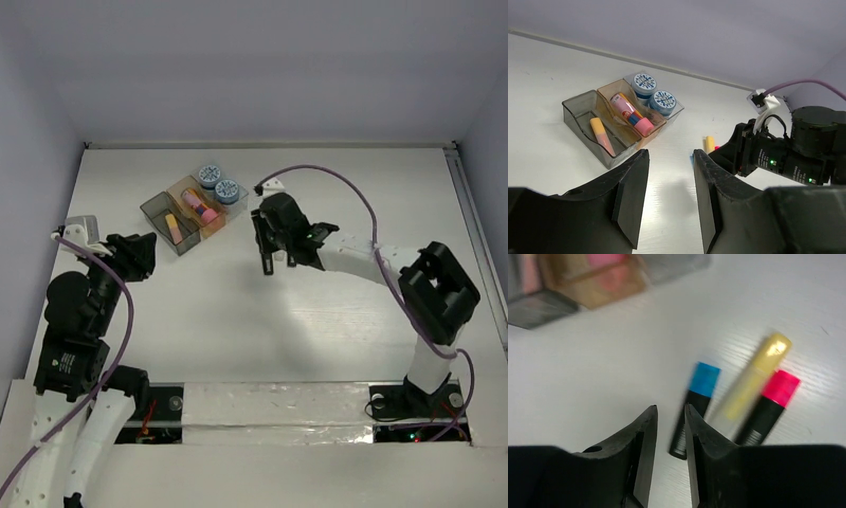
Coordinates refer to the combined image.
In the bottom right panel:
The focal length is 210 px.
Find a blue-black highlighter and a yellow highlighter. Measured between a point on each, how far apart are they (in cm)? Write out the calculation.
Blue-black highlighter: pixel (700, 397), depth ≈ 21.9 cm
Yellow highlighter: pixel (751, 383), depth ≈ 21.5 cm
Gap in the image plane ≈ 5.4 cm
Depth gap = 21.9 - 21.5 = 0.4 cm
Straight-line distance = √(gap in the image plane² + depth gap²) = √(5.4² + 0.4²) = 5.4 cm
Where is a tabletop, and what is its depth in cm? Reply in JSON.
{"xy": [586, 360], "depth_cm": 24.9}
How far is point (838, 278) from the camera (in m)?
0.223
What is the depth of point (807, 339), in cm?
22.4
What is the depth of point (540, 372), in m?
0.255
